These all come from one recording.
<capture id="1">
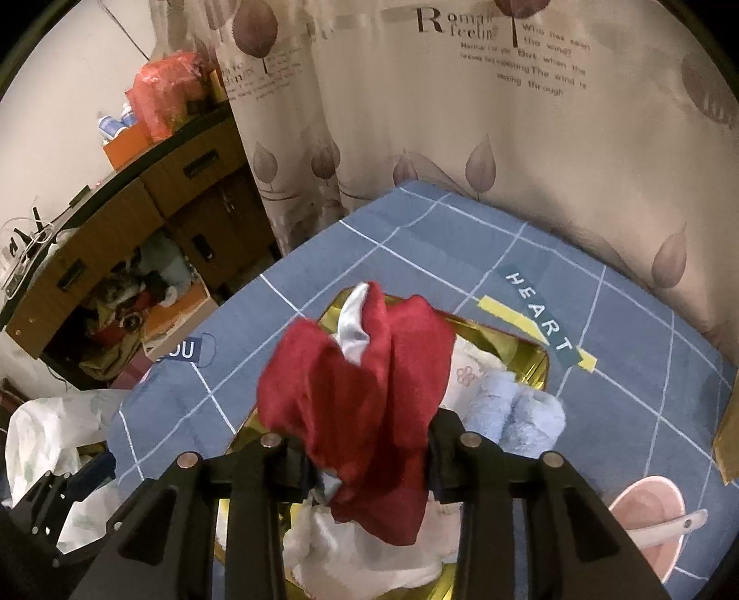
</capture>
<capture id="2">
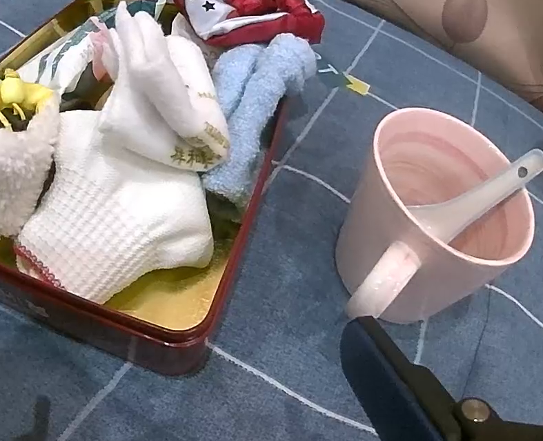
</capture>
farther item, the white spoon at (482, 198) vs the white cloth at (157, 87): the white spoon
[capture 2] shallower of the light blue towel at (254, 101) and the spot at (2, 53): the light blue towel at (254, 101)
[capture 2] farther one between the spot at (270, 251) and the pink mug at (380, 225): the spot at (270, 251)
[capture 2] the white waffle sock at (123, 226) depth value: 18 cm
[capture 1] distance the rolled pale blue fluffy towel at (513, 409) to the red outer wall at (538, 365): 6 cm
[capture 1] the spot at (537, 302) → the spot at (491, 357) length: 11 cm
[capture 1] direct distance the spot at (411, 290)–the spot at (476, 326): 10 cm
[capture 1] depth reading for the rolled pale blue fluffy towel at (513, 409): 14 cm
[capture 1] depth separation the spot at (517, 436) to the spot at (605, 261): 14 cm
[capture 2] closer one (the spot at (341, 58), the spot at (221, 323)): the spot at (221, 323)
